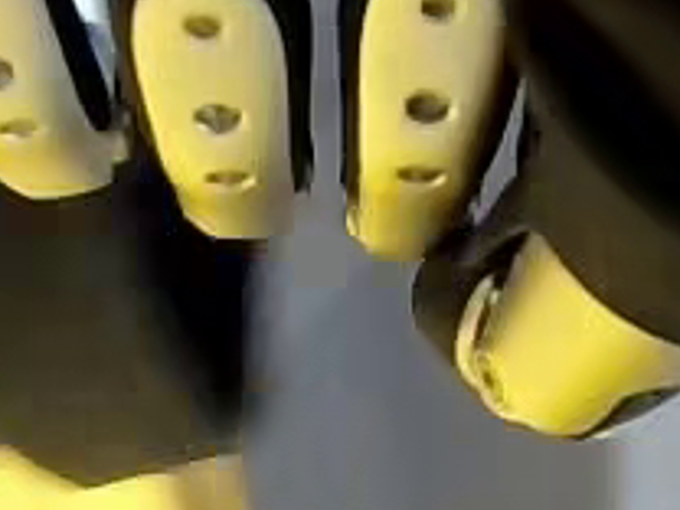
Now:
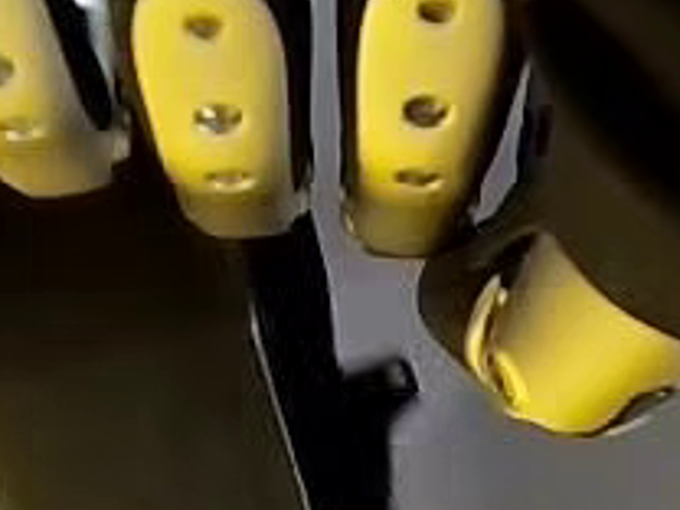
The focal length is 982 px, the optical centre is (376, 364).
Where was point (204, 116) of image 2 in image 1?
on the gripper
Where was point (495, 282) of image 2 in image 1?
on the gripper
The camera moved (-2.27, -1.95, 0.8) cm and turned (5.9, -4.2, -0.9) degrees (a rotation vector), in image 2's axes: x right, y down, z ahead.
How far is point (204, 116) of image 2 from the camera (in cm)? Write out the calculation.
In image 1: it moves with the camera, so can't triangulate
Depth: about 9.3 cm
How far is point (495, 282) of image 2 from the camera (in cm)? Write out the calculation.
In image 1: it moves with the camera, so can't triangulate
Depth: about 10.2 cm
